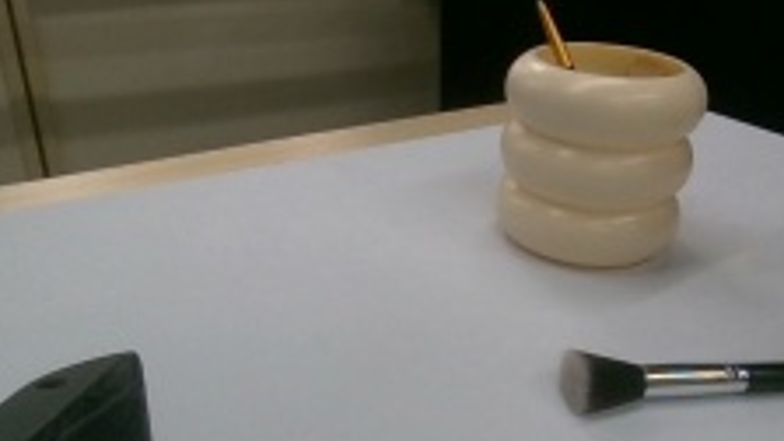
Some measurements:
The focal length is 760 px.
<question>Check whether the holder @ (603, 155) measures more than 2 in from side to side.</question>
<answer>Yes.</answer>
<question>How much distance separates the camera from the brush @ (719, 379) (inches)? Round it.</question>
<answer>Approximately 12 in.</answer>
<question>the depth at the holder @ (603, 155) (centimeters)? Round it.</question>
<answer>Approximately 37 cm.</answer>
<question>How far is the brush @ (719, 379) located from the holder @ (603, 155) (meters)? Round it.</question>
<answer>Approximately 0.13 m.</answer>
